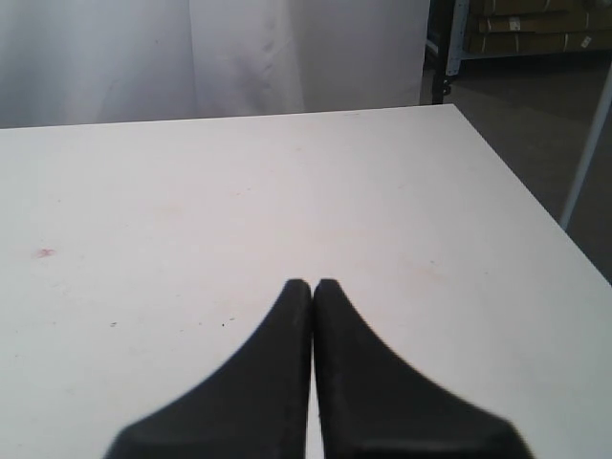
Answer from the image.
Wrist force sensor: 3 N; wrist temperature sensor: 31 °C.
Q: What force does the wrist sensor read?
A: The wrist force sensor reads 3 N.
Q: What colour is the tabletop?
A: White, slightly pinkish.
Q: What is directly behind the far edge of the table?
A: A pale grey, upright surface is behind the table's far edge.
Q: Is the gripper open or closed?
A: It looks closed.
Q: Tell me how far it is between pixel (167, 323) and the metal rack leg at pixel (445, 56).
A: 78.6 cm
